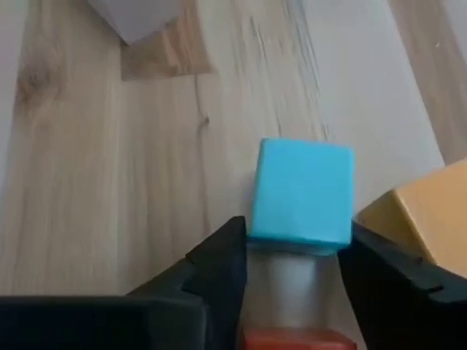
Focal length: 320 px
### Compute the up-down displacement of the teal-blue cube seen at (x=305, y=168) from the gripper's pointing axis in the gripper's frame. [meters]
0.024 m up

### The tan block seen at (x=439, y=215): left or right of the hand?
right

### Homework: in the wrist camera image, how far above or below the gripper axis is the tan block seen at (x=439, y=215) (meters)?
0.013 m up

